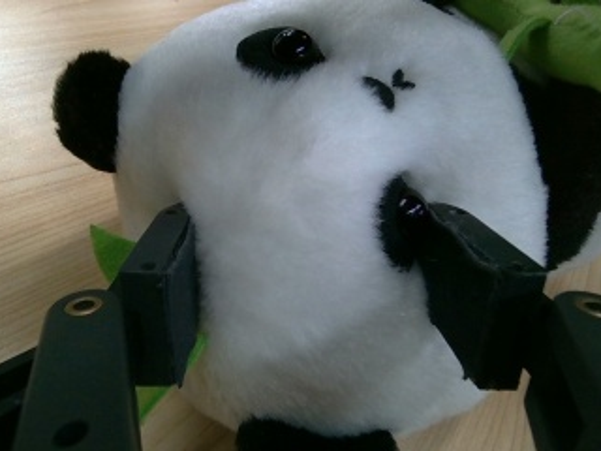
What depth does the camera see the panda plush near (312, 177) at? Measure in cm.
9.5 centimetres.

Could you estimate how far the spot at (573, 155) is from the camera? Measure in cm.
12.0 centimetres.

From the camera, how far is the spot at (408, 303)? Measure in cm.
9.5 centimetres.

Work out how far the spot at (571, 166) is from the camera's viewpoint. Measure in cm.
12.1 centimetres.

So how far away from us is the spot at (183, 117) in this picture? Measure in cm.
10.5 centimetres.

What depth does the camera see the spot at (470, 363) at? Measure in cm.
7.6 centimetres.

